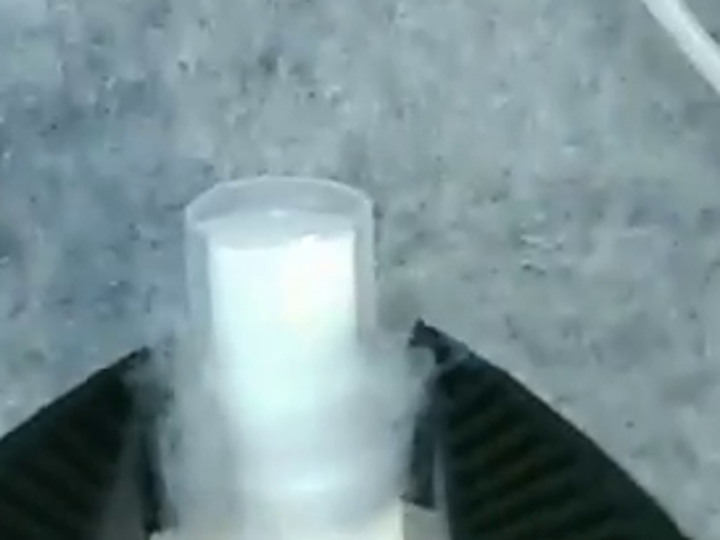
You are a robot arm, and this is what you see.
Where along the depth axis is the surface at column 106, row 351, counting from the camera? Use a full sentence. From where the picture was taken, the surface at column 106, row 351 is about 15.4 cm away.
Where along the depth axis is the surface at column 665, row 122, counting from the camera? Use a full sentence. The distance between the lens and the surface at column 665, row 122 is 14.4 cm.
Less than 40 cm from the camera: is that where the surface at column 584, row 333 is? Yes.
What's the spatial distance between the surface at column 584, row 333 and the surface at column 259, row 536? Use a full sentence. The distance of the surface at column 584, row 333 from the surface at column 259, row 536 is about 5.3 cm.
please estimate depth for the surface at column 222, row 125
Use a full sentence. From the viewpoint of this photo, the surface at column 222, row 125 is 14.2 cm away.
